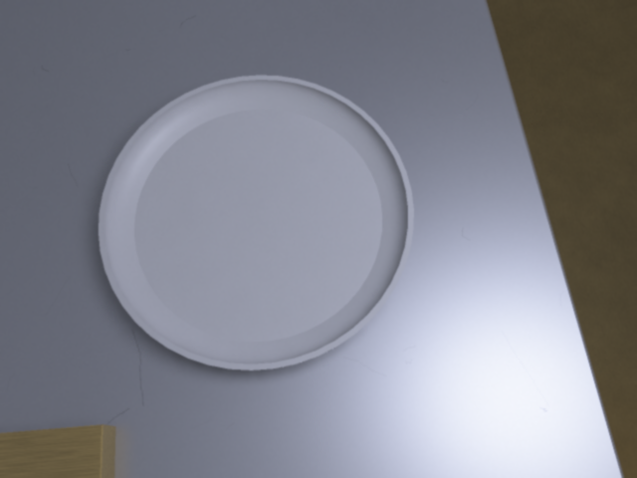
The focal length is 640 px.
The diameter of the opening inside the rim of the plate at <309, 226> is 161 mm.
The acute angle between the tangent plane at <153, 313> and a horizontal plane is 30 degrees.
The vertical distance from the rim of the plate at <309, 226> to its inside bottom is 11 mm.
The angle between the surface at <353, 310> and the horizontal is 27 degrees.
